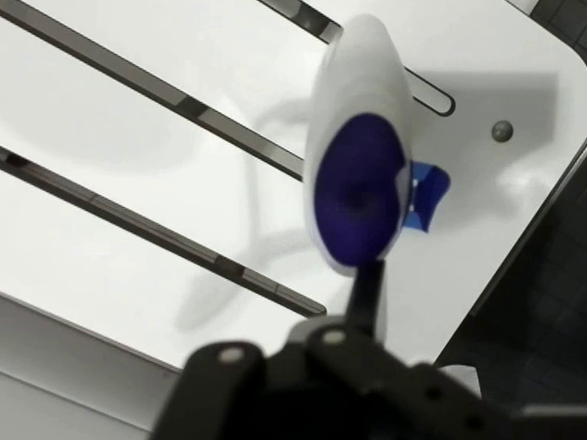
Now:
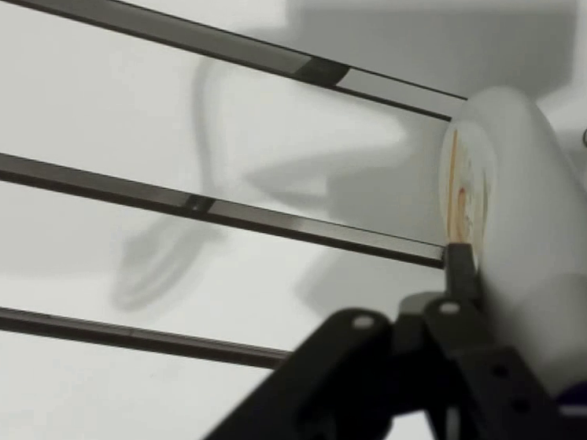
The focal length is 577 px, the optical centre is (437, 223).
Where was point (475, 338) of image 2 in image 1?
on the gripper
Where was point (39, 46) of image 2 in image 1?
out of view
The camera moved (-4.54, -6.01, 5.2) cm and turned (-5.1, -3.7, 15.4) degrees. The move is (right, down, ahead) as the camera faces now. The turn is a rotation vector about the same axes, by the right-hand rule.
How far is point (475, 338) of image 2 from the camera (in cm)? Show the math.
Match in image 1: it moves with the camera, so can't triangulate
Depth by eye ~ 11.5 cm
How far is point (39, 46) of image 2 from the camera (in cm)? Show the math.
Match in image 1: out of view, so can't triangulate
Depth by eye ~ 27.3 cm
